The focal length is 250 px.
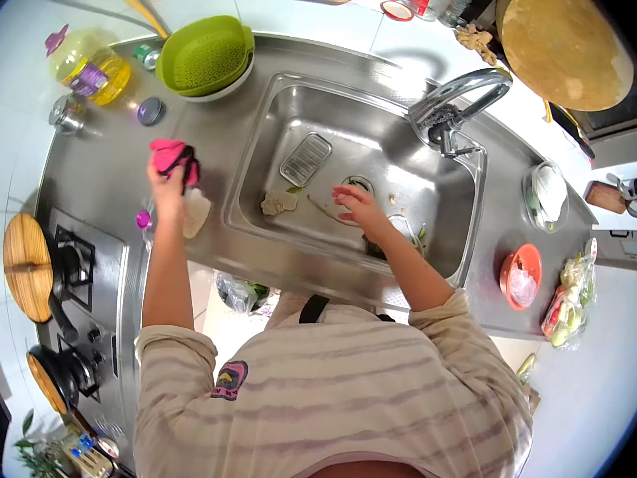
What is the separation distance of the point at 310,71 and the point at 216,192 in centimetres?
41.0

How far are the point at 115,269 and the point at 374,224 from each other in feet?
2.093

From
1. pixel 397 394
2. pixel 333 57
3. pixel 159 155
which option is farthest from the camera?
pixel 333 57

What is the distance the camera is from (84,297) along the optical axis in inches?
18.67

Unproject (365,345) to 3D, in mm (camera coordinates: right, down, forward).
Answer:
(54, 117, 253)

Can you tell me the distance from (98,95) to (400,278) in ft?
3.082

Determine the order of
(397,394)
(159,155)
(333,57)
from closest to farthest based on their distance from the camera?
(397,394), (159,155), (333,57)

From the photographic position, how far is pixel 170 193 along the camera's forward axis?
1.197 feet

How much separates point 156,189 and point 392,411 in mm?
469

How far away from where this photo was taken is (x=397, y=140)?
0.662 meters

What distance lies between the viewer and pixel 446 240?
26.39 inches

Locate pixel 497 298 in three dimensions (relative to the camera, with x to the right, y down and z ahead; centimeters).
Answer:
(52.3, 16.7, 55.6)

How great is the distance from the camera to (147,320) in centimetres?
30.4

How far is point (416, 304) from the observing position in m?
0.387

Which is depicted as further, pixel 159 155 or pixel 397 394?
pixel 159 155

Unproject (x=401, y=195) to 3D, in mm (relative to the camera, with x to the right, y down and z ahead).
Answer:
(270, -140, 754)

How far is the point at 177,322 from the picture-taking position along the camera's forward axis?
1.053 feet

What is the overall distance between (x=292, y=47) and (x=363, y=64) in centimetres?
20.3

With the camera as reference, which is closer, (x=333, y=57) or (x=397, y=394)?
(x=397, y=394)

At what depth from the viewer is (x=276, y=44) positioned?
1.735 ft

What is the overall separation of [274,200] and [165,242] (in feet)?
1.333

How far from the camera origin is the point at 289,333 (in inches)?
11.26
